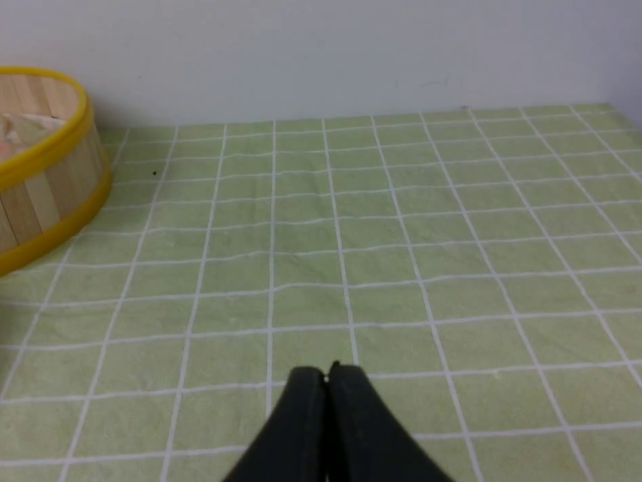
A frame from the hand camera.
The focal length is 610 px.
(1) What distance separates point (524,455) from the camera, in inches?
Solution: That's 11.2 inches.
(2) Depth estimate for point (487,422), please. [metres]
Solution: Maybe 0.301 metres.
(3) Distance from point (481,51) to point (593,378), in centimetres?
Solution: About 35.6 centimetres.
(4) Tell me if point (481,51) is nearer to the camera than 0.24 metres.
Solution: no
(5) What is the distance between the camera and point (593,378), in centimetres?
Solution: 32.2 centimetres from the camera.
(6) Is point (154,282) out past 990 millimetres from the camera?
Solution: no
